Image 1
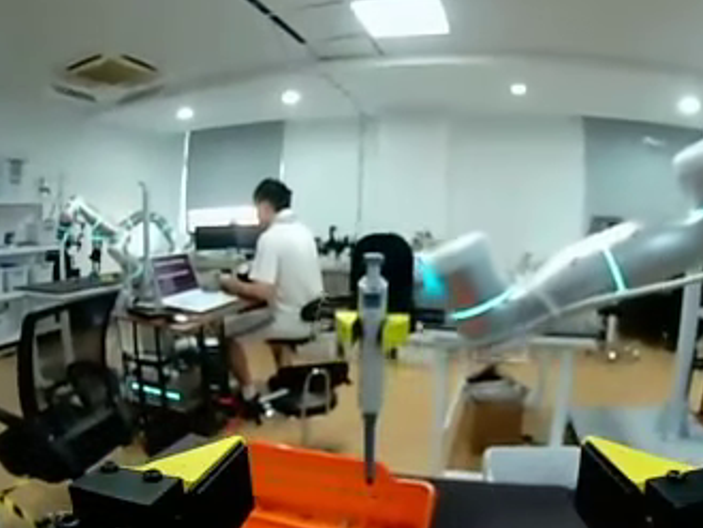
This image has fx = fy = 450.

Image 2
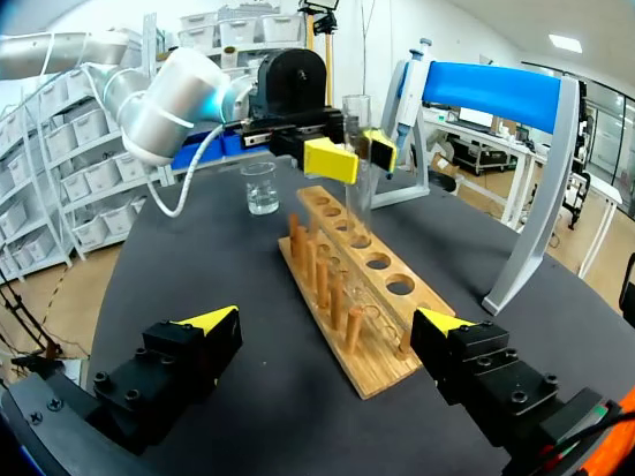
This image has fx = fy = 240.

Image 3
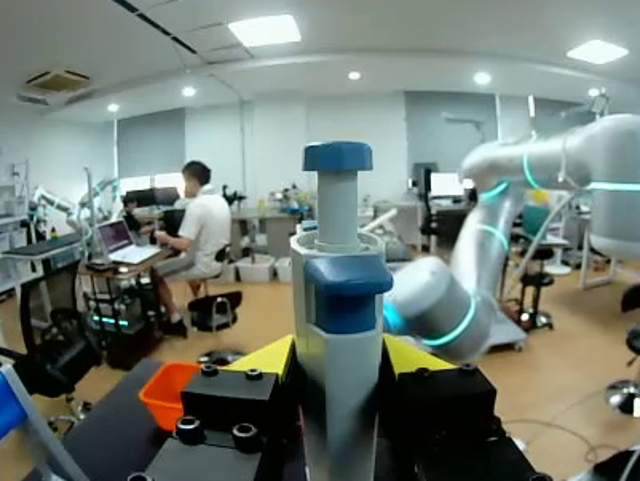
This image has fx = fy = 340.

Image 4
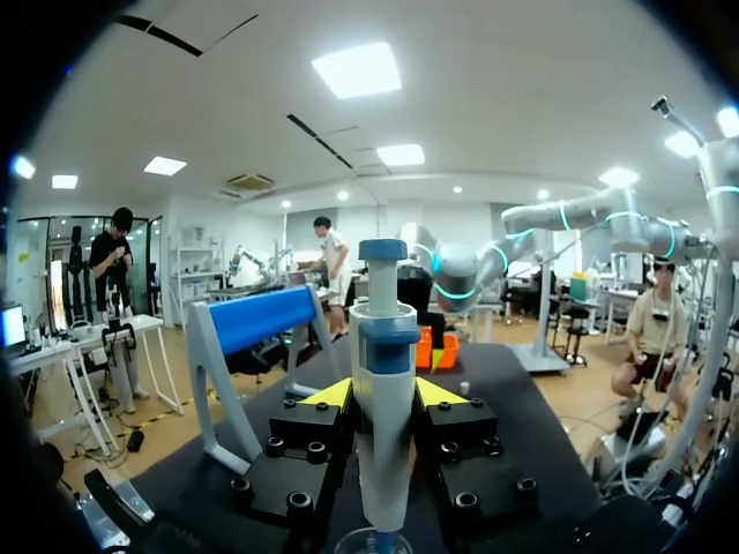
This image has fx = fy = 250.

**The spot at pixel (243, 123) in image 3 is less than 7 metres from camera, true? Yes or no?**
Yes

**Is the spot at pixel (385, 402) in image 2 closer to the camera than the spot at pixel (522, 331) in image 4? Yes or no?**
Yes

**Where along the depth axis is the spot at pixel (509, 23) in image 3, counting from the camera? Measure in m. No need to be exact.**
2.3 metres

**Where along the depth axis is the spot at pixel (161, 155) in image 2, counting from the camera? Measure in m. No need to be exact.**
0.3 metres

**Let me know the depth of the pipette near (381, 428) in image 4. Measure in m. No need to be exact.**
0.1 metres

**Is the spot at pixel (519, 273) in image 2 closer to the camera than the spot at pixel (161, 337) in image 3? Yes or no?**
Yes

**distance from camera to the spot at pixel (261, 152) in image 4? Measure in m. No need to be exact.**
2.6 metres

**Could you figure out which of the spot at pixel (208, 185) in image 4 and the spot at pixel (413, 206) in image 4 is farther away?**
The spot at pixel (413, 206) in image 4

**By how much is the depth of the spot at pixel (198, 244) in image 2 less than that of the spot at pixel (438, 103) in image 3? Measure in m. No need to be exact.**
4.6 metres

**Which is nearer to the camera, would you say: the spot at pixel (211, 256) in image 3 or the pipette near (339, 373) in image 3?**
The pipette near (339, 373) in image 3

